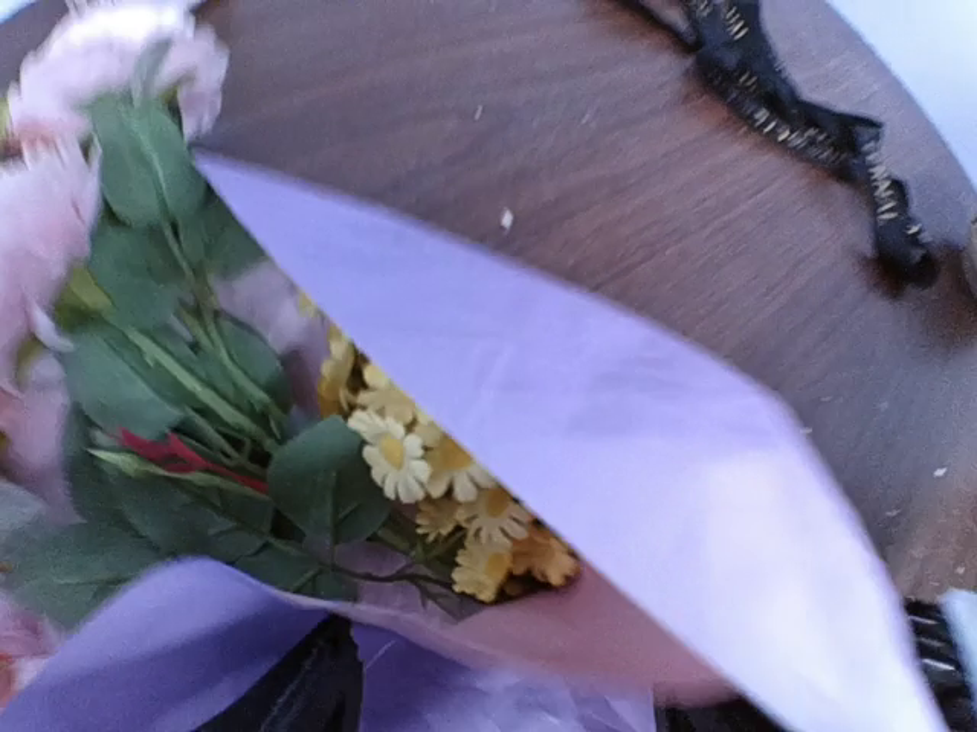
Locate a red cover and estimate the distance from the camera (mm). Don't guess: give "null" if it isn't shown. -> null
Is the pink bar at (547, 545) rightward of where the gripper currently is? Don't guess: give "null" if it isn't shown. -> null
